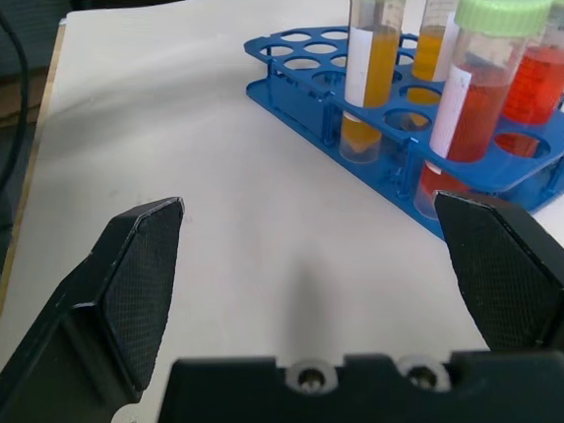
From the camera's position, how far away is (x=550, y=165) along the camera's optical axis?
25.7cm

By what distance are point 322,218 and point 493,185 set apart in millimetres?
91

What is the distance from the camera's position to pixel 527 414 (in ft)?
0.142

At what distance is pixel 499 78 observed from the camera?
17.3 centimetres

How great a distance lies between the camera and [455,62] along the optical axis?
0.178m

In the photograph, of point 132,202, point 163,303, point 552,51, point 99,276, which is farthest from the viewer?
point 132,202

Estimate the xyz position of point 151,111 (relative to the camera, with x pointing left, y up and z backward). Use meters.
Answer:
(0.113, 0.087, -0.332)

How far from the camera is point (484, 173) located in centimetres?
19.6

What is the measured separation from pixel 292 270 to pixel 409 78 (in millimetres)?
166

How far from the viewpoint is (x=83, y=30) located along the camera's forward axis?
489 millimetres

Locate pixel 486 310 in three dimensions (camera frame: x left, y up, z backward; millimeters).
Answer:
(-43, -21, -82)

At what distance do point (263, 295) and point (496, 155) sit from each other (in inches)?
5.62

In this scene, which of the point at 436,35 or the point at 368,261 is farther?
the point at 436,35

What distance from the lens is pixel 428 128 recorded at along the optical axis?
0.747 feet

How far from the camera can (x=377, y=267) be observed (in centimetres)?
20.4

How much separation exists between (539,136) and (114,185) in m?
0.261

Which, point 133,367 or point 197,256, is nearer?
point 133,367

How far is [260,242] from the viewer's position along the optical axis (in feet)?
0.713

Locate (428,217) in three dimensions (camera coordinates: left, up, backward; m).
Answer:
(-0.085, -0.004, -0.225)

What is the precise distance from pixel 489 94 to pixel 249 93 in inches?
8.37

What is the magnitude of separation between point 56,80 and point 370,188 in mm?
336

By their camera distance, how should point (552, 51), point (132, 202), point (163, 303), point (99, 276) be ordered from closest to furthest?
point (99, 276), point (163, 303), point (552, 51), point (132, 202)

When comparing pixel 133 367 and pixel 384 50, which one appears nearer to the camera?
pixel 133 367
